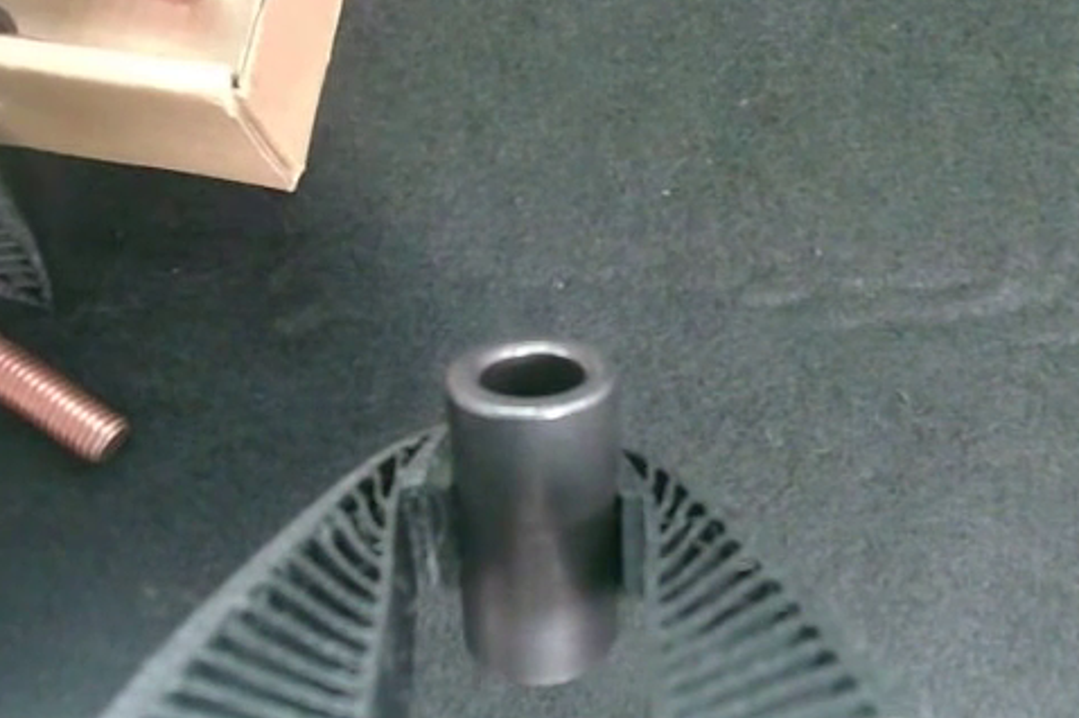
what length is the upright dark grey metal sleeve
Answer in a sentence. I make the upright dark grey metal sleeve about 42 mm.
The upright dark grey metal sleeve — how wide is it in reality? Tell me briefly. Maybe 20 mm.
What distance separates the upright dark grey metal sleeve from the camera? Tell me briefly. Roughly 113 mm from the viewpoint.
